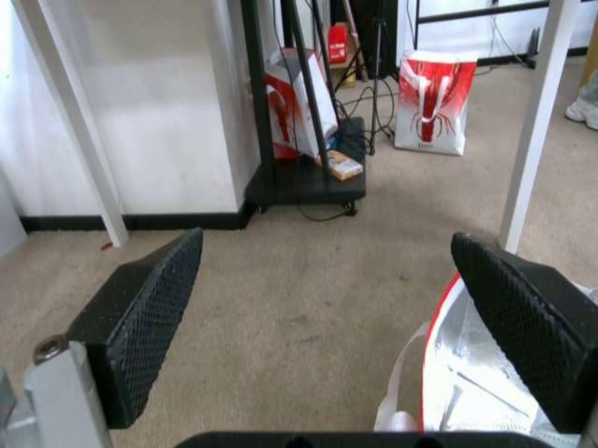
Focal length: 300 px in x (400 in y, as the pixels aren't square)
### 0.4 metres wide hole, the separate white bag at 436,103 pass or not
Yes.

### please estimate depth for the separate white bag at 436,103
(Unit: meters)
1.21

